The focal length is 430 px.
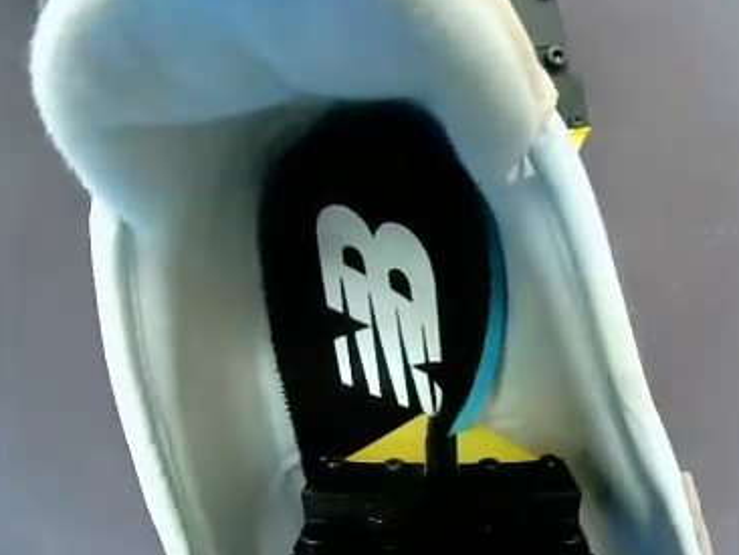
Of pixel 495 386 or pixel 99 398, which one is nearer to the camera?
pixel 495 386

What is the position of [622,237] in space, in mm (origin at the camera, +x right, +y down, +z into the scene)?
(89, -14, 130)

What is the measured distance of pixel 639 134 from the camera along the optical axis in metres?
0.128

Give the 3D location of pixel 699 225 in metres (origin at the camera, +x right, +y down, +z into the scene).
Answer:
(0.125, -0.020, 0.127)

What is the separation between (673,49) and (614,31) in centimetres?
2.9

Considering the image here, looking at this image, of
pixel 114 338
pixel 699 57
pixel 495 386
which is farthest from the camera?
pixel 699 57

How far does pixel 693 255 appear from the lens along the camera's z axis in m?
0.127

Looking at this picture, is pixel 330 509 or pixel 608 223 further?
pixel 608 223

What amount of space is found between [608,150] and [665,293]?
58 millimetres

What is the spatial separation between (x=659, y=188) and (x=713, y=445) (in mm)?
115

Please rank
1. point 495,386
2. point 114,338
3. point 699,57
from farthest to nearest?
point 699,57 → point 495,386 → point 114,338

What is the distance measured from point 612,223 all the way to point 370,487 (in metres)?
0.117

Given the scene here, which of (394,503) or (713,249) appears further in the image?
(713,249)

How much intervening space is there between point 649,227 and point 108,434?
235 mm

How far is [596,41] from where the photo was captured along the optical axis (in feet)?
0.422

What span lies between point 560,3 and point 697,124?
7.5cm

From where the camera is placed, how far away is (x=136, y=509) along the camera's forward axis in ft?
0.499

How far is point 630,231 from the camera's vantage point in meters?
0.130

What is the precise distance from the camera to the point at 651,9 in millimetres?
125

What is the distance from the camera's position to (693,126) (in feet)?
0.411

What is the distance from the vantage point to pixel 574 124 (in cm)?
8.6

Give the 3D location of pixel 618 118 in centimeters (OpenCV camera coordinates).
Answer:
(9.0, -5.9, 12.9)

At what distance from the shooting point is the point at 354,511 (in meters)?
0.075
